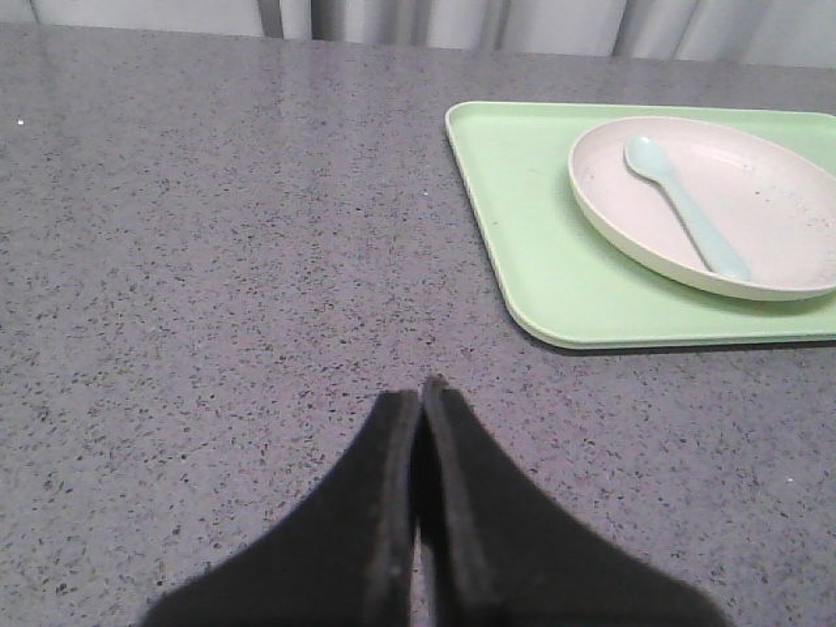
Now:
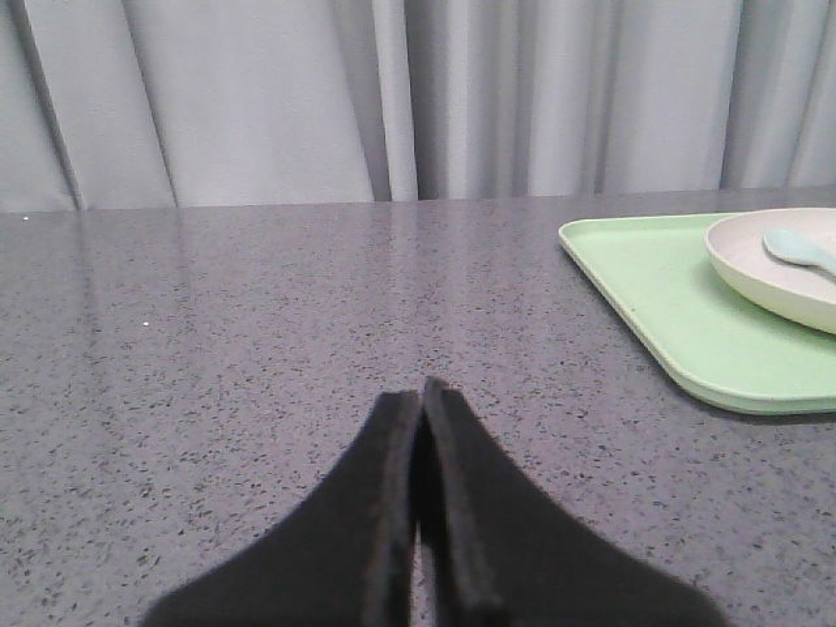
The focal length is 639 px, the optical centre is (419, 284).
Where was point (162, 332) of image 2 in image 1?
[39, 220]
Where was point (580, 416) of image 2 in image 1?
[428, 342]
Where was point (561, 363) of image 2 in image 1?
[422, 282]
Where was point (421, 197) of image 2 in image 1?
[314, 35]
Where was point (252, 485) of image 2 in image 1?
[140, 410]
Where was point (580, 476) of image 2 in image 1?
hidden
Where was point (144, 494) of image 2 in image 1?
[42, 418]
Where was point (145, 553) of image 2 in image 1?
[50, 478]
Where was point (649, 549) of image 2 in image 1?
hidden
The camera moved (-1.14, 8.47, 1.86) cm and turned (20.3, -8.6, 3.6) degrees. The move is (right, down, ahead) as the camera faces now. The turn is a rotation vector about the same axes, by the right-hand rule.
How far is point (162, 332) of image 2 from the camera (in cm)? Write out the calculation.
In image 1: (39, 220)
Lens distortion: small
Without the rotation = (39, 220) rotated by (-20.3, 8.6, -3.6) degrees = (154, 467)
Shift in y = 467 - 332 = 135 px
Pixels from centre = 467 - 284 = 183 px
Depth = (focal length * move down - pixels from centre * move ahead) / shift = (639 * 8.47 - 183 * 1.86) / 135 = (5412.33 - 340.38) / 135 = 5071.95 / 135 = 37.6 cm
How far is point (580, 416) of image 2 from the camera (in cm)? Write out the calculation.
In image 1: (428, 342)
Lens distortion: small
Without the rotation = (428, 342) rotated by (-20.3, 8.6, -3.6) degrees = (544, 588)
Shift in y = 588 - 416 = 172 px
Pixels from centre = 588 - 284 = 304 px
Depth = (focal length * move down - pixels from centre * move ahead) / shift = (639 * 8.47 - 304 * 1.86) / 172 = (5412.33 - 565.44) / 172 = 4846.89 / 172 = 28.2 cm
